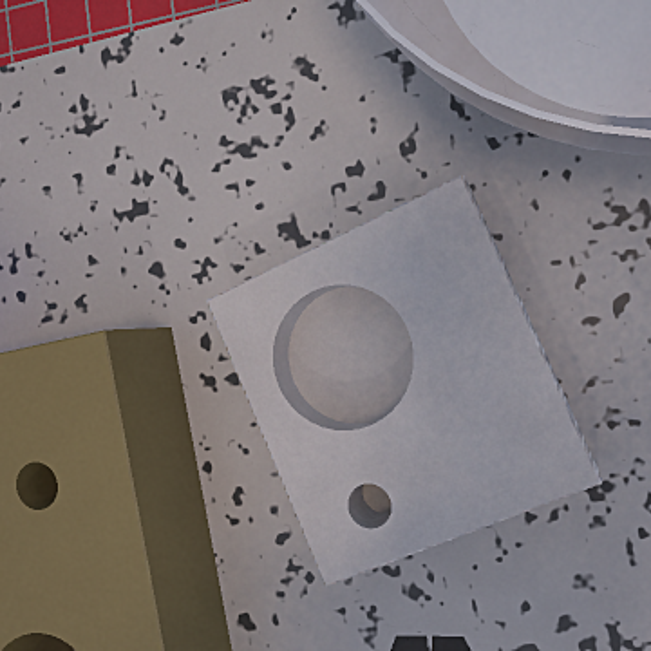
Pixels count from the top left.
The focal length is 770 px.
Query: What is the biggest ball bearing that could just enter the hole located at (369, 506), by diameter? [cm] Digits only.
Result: 1.1
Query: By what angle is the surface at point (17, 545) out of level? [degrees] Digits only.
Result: 0
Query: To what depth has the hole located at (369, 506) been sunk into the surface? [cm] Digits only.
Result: 1.5
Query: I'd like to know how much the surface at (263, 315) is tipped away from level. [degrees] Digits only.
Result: 0
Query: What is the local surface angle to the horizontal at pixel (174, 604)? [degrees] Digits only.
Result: 90
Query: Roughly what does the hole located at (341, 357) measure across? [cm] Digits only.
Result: 3.6
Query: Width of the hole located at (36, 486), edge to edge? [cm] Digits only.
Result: 1.2
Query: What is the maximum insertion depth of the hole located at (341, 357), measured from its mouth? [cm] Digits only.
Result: 1.2
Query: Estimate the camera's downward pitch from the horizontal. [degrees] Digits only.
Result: 73
